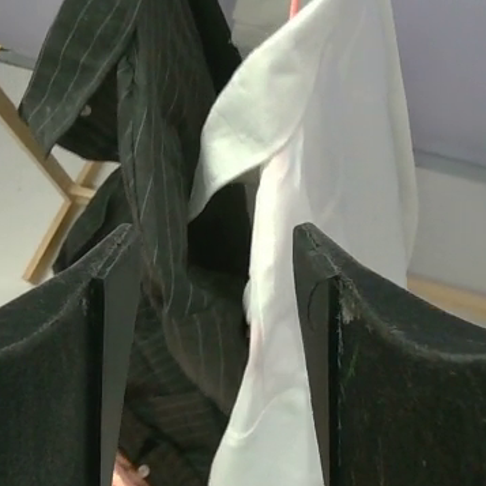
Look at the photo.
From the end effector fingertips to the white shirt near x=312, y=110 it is 0.13 m.
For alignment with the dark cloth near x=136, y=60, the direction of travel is left.
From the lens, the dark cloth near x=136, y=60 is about 0.27 m away.
